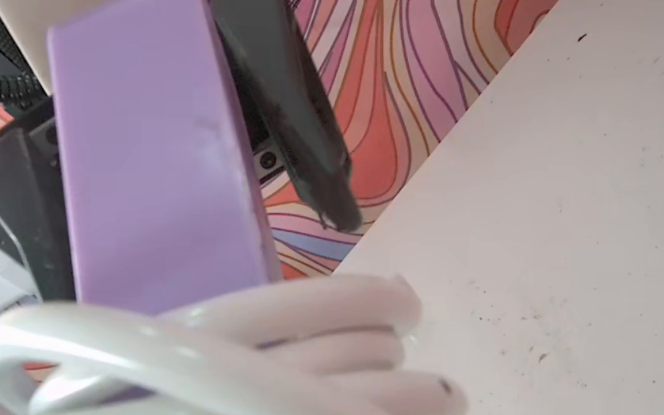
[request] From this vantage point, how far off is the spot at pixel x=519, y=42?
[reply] 74.1 cm
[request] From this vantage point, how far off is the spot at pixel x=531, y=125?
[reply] 60.0 cm
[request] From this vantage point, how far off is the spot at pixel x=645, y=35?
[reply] 54.9 cm
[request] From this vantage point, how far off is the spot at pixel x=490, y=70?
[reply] 74.6 cm
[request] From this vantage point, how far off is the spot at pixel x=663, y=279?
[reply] 41.9 cm
